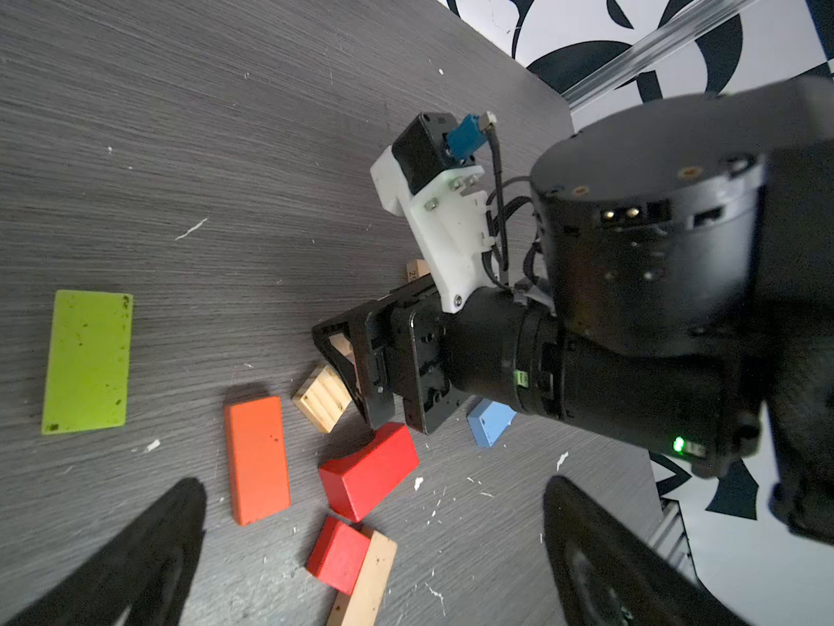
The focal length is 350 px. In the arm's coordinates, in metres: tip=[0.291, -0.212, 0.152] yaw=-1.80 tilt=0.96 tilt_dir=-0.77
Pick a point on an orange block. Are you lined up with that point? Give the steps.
Orange block: pixel (254, 426)
Spot straight below the gripper: (225, 459)
Gap right in the picture ≈ 0.012 m
Gap up in the picture ≈ 0.016 m
Picture right, in the arm's axes = (cos(yaw), sin(yaw)) = (cos(-1.80), sin(-1.80)) = (-0.227, -0.974)
Picture up, in the arm's axes = (-sin(yaw), cos(yaw)) = (0.974, -0.227)
Move = gap right * picture right + gap up * picture up = 0.012 * (-0.227, -0.974) + 0.016 * (0.974, -0.227) = (0.013, -0.015) m
Goal = tip + move = (0.291, -0.212) + (0.013, -0.015) = (0.304, -0.227) m
Distance to move = sqrt(0.013^2 + (-0.015)^2) = 0.01985 m
Lined up (within 0.02 m)? 0.01985 < 0.02, so yes
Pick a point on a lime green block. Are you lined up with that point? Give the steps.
Lime green block: pixel (91, 324)
Spot straight below the gripper: (225, 459)
Gap right in the picture ≈ -0.071 m
Gap up in the picture ≈ 0.059 m
Picture right, in the arm's axes = (cos(yaw), sin(yaw)) = (cos(-1.80), sin(-1.80)) = (-0.227, -0.974)
Picture up, in the arm's axes = (-sin(yaw), cos(yaw)) = (0.974, -0.227)
Move = gap right * picture right + gap up * picture up = -0.071 * (-0.227, -0.974) + 0.059 * (0.974, -0.227) = (0.074, 0.056) m
Goal = tip + move = (0.291, -0.212) + (0.074, 0.056) = (0.365, -0.156) m
Distance to move = sqrt(0.074^2 + 0.056^2) = 0.093 m
Lined up (within 0.02 m)? 0.093 >= 0.02, so no
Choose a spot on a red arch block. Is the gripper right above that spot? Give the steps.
Red arch block: pixel (362, 477)
Spot straight below the gripper: (225, 459)
Gap right in the picture ≈ 0.079 m
Gap up in the picture ≈ -0.012 m
Picture right, in the arm's axes = (cos(yaw), sin(yaw)) = (cos(-1.80), sin(-1.80)) = (-0.227, -0.974)
Picture up, in the arm's axes = (-sin(yaw), cos(yaw)) = (0.974, -0.227)
Move = gap right * picture right + gap up * picture up = 0.079 * (-0.227, -0.974) + (-0.012) * (0.974, -0.227) = (-0.030, -0.074) m
Goal = tip + move = (0.291, -0.212) + (-0.030, -0.074) = (0.261, -0.286) m
Distance to move = sqrt((-0.030)^2 + (-0.074)^2) = 0.080 m
Lined up (within 0.02 m)? 0.080 >= 0.02, so no
